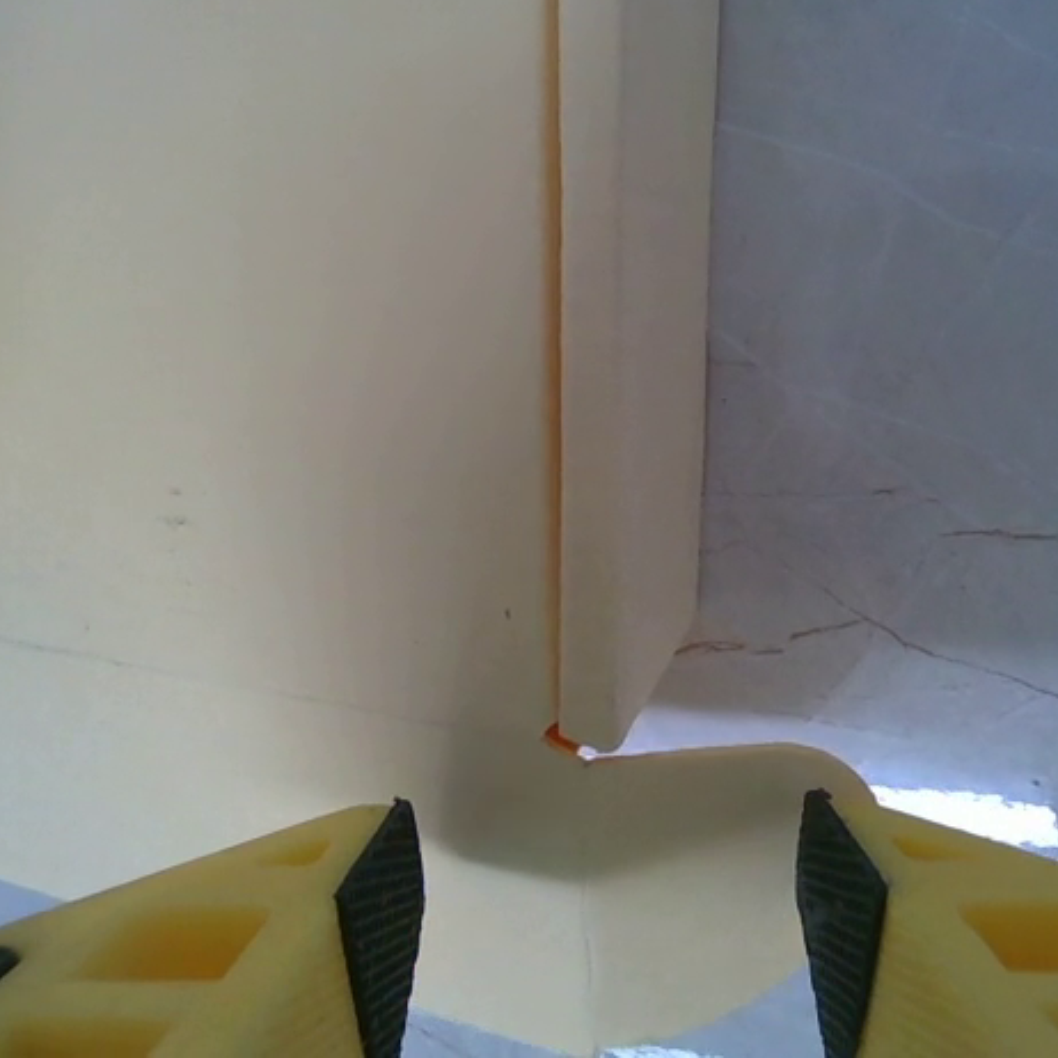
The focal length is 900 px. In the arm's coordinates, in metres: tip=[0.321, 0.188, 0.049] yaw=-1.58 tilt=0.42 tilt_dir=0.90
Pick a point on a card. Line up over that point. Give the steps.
Card: at (216, 372)
Going straight down, the gripper lands at: (634, 806)
Error right in the picture ~ -0.046 m
Error up in the picture ~ 0.049 m
Picture right, in the arm's axes = (cos(yaw), sin(yaw)) = (cos(-1.58), sin(-1.58)) = (-0.009, -1.000)
Picture up, in the arm's axes = (-sin(yaw), cos(yaw)) = (1.000, -0.009)
Move = error right * picture right + error up * picture up = -0.046 * (-0.009, -1.000) + 0.049 * (1.000, -0.009) = (0.049, 0.046) m
New position = tip + move = (0.321, 0.188) + (0.049, 0.046) = (0.370, 0.234) m
Length of the move = sqrt(0.049**2 + 0.046**2) = 0.067 m
Lined up before the move (within 0.02 m)? 0.067 >= 0.02, so no
